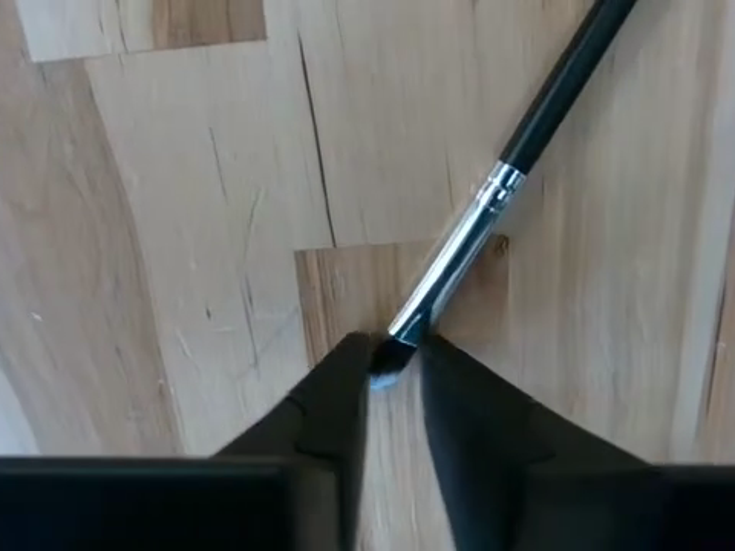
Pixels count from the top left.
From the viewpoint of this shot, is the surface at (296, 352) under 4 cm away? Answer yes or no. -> no
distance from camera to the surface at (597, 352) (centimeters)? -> about 9.8 cm
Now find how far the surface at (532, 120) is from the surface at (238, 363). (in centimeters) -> about 7.1 cm
